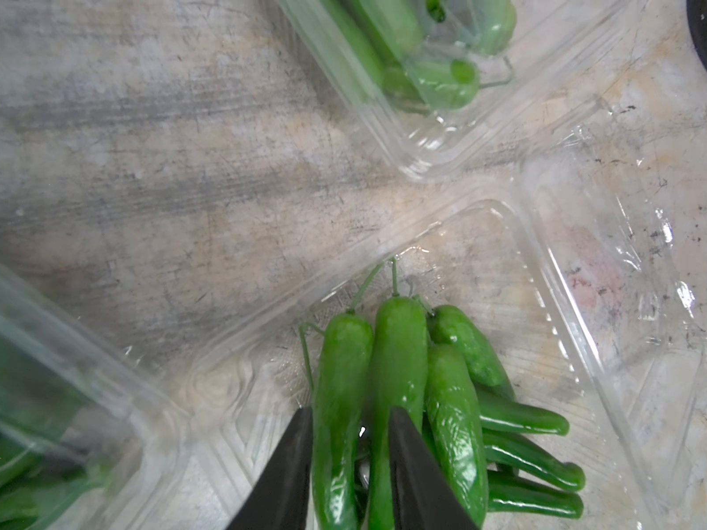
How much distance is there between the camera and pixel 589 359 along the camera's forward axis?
0.185m

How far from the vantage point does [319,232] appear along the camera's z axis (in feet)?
0.483

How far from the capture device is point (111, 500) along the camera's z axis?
127mm

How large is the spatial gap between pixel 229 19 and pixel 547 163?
18.7cm

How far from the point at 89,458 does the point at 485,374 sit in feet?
0.568

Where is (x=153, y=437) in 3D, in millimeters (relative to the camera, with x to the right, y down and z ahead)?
(-87, 71, 131)

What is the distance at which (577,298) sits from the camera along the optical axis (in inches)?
7.20

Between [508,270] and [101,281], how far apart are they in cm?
20.2

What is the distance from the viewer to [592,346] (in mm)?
185

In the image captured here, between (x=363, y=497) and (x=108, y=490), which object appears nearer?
(x=363, y=497)

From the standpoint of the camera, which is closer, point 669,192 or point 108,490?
point 108,490

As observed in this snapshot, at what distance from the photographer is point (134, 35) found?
129 millimetres

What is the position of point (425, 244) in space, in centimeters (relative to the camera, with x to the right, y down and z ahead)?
(3.9, -1.1, 16.0)

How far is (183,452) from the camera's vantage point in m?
0.133

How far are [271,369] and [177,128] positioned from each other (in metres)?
0.112

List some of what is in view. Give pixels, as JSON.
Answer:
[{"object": "open clear container", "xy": [552, 284]}]

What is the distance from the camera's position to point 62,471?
123mm
